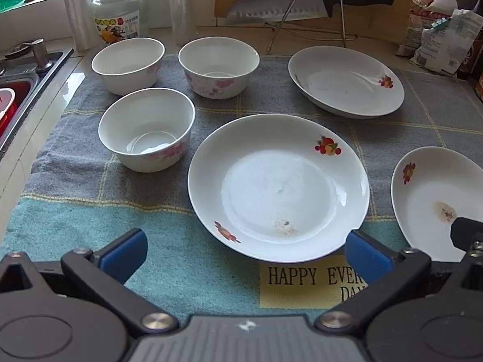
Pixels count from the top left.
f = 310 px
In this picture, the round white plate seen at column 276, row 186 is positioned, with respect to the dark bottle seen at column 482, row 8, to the left.
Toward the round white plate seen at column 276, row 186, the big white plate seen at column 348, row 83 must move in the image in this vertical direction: down.
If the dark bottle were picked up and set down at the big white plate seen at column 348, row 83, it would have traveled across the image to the left.
